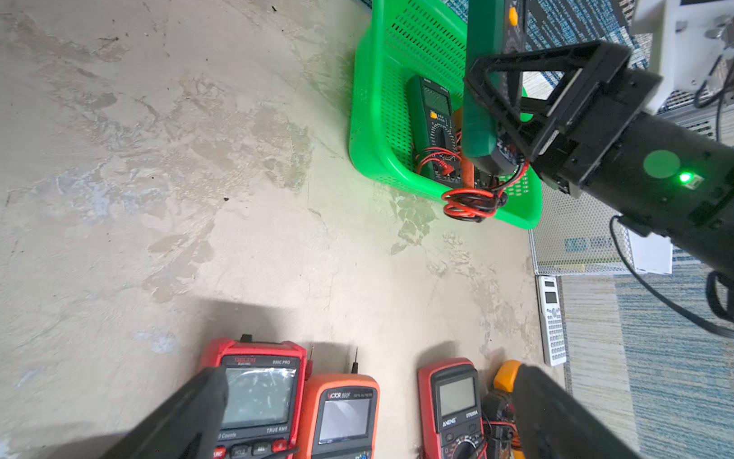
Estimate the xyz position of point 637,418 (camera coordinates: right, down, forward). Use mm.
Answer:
(541, 350, 617)

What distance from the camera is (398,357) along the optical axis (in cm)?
39.6

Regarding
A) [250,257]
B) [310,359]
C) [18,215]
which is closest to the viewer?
[18,215]

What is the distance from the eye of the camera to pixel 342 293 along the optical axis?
1.173 ft

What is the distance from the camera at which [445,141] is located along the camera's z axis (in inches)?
17.81

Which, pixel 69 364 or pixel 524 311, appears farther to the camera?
pixel 524 311

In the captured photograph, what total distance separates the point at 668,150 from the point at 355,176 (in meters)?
0.294

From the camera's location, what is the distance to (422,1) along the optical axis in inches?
14.18

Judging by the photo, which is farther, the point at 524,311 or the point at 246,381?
the point at 524,311

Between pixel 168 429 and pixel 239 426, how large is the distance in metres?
0.193

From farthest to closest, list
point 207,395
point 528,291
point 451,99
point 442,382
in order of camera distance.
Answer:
point 528,291 → point 451,99 → point 442,382 → point 207,395

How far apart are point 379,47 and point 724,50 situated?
0.819ft

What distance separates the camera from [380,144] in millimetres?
297

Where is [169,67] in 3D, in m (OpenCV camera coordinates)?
(-0.182, -0.141, 0.274)

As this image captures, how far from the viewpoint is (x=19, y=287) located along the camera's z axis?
0.203 meters

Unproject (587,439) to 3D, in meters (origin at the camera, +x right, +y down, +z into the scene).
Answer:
(0.049, 0.044, 0.069)

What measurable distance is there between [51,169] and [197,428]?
0.244 metres

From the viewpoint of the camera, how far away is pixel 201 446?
8.6 centimetres

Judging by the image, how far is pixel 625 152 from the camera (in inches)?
6.71

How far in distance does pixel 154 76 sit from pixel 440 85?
394 millimetres

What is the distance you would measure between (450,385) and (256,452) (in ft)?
0.826

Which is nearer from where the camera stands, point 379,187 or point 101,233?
point 101,233

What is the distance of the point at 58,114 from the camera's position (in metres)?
0.224
